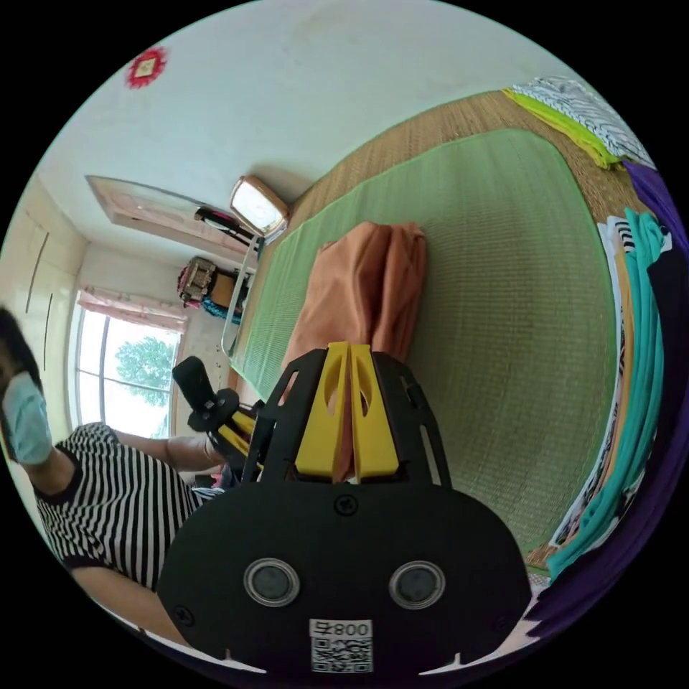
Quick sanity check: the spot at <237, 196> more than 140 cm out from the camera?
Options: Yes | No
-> No
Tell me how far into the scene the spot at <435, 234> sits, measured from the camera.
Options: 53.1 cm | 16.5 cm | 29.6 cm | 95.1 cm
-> 29.6 cm
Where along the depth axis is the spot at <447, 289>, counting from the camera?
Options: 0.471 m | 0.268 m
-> 0.268 m
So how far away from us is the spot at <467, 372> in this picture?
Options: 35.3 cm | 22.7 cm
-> 22.7 cm
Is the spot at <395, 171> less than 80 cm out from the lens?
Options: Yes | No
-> Yes
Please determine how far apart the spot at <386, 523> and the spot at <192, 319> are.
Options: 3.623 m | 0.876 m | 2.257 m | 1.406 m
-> 3.623 m
